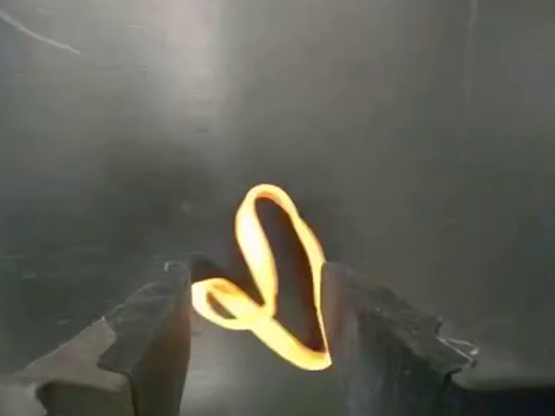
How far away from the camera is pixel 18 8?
4.39 inches

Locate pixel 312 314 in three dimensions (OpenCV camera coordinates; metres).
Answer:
(0.010, 0.033, 0.142)

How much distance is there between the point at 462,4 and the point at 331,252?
0.289 feet

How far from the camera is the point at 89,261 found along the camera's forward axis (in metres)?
0.12

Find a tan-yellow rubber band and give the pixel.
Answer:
(267, 279)

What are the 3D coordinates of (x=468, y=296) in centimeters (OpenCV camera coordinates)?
(6.3, 3.0, 16.1)

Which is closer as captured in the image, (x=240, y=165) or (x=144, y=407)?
(x=144, y=407)

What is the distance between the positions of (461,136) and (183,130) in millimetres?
90

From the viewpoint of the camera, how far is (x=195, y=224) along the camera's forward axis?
0.13m

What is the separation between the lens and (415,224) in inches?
5.98

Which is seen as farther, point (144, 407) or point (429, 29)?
point (429, 29)

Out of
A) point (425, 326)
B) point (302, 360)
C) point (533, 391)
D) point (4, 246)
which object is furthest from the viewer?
point (302, 360)

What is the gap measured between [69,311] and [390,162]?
108mm

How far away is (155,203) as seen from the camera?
0.13 m

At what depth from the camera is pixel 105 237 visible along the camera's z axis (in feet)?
0.41

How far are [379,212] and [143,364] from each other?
0.339 feet

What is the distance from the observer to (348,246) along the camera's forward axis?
14.6 cm

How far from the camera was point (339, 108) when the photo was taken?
140 millimetres
